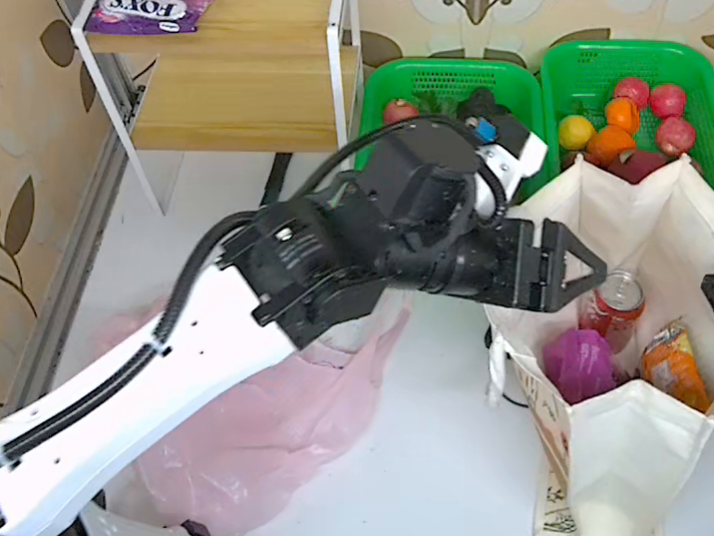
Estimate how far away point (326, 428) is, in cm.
83.1
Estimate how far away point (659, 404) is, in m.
0.615
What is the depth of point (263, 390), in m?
0.863
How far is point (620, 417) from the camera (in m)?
0.653
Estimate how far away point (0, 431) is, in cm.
41.8
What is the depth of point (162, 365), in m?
0.423
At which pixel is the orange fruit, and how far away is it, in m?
(622, 113), 1.138 m
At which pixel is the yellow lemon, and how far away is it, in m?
(576, 131), 1.125 m
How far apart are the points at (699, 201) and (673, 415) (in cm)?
23.7
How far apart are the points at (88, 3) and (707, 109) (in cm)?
85.6
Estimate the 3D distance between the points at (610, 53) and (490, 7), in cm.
21.1
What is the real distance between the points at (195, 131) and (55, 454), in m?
0.607
